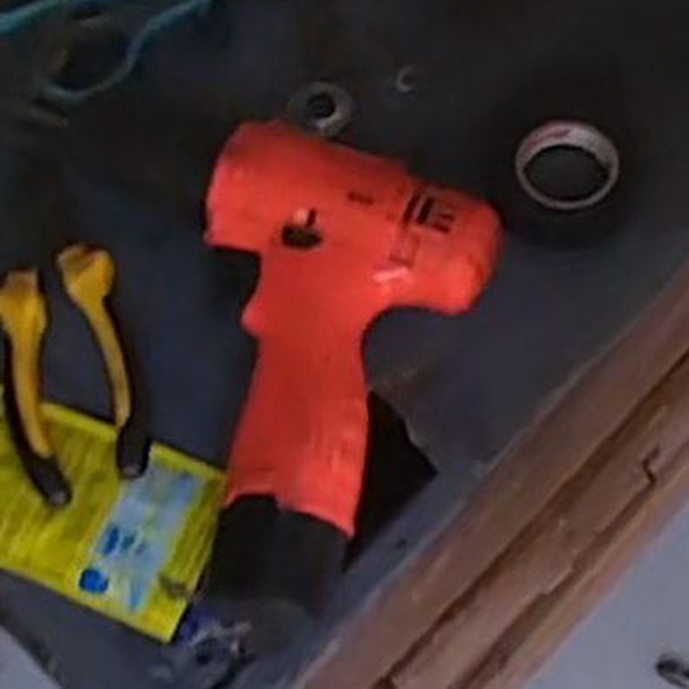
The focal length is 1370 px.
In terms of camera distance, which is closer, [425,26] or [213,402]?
[213,402]

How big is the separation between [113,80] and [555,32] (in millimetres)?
204

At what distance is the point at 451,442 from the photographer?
0.557 m

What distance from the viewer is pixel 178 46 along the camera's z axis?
2.064ft

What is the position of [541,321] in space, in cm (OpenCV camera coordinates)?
(8.3, -1.0, 57.5)

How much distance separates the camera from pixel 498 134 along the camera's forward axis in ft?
2.057

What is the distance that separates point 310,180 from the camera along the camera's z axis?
1.803 ft

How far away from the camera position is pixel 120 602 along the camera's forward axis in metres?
0.524

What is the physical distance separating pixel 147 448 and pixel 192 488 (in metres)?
0.025

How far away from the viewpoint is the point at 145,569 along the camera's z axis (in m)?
0.529

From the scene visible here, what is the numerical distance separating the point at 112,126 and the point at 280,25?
0.100 metres

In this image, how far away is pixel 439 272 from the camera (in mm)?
546

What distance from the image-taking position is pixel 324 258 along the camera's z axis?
0.549 m

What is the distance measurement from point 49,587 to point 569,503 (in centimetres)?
27.4

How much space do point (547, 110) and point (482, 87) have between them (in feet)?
0.104

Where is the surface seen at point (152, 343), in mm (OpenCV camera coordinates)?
(-81, 0, 574)

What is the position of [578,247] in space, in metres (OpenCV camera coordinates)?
(0.100, -0.041, 0.588)

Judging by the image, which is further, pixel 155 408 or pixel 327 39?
pixel 327 39

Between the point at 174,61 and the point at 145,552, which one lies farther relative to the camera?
the point at 174,61

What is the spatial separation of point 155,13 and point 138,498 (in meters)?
0.230

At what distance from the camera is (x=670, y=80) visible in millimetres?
616
